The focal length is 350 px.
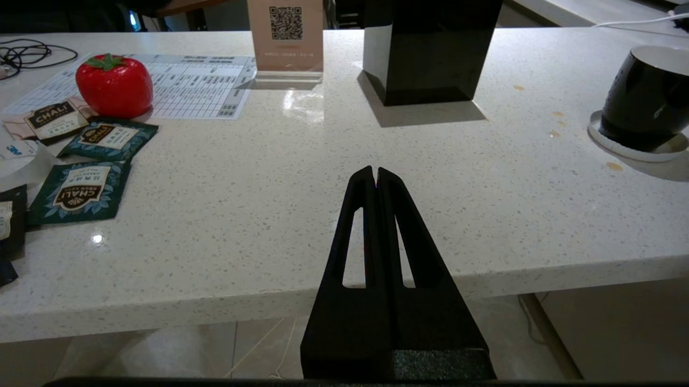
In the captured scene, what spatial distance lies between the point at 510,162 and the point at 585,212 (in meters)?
0.092

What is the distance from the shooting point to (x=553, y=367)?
1.062 metres

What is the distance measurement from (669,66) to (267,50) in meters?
0.501

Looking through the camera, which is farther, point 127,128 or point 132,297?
point 127,128

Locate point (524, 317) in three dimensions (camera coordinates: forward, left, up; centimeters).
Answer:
(117.8, -61.5, -41.8)

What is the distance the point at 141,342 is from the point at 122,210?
100.2 cm

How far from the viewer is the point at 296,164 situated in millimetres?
382

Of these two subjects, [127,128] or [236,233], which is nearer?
[236,233]

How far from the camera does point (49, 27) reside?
0.786 meters

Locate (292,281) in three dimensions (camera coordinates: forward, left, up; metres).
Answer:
(0.270, 0.041, -0.067)

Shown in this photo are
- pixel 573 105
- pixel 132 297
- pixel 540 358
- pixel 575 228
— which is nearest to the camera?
pixel 132 297

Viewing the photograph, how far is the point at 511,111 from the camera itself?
1.592ft

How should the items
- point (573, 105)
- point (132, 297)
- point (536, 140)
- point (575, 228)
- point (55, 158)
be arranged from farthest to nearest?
point (573, 105)
point (536, 140)
point (55, 158)
point (575, 228)
point (132, 297)

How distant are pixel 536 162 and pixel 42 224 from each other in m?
0.503

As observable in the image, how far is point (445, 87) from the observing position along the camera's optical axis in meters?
0.480

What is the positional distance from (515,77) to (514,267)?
0.408 metres

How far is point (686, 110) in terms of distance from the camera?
1.192 ft

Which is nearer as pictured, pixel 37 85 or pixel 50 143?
pixel 50 143

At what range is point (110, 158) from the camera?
0.371 metres

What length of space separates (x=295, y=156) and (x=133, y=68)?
0.746ft

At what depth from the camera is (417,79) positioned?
1.522ft

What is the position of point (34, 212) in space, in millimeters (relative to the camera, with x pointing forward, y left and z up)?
(319, 287, -16)

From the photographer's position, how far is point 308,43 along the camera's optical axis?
0.521 metres
